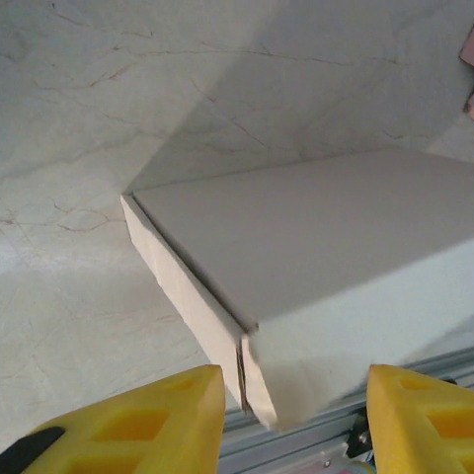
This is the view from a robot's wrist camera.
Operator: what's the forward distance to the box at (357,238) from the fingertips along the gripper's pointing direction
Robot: The box at (357,238) is 5 cm ahead.
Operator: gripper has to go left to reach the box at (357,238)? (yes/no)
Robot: no
